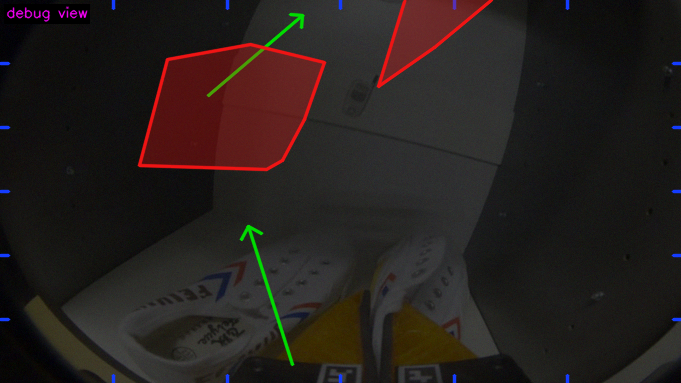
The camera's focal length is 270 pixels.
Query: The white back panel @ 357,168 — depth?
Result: 27.3 centimeters
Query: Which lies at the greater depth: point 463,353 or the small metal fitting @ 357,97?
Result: The small metal fitting @ 357,97
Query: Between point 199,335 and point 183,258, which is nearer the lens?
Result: Point 199,335
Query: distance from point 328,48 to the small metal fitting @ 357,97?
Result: 7.3 centimeters
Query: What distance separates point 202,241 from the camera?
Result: 24.2 centimeters
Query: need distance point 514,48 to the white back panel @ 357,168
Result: 24.5 centimeters
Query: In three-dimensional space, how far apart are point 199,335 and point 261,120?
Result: 24.4 centimeters
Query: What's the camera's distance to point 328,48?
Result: 24.5 centimeters
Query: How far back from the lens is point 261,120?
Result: 27.5 centimeters
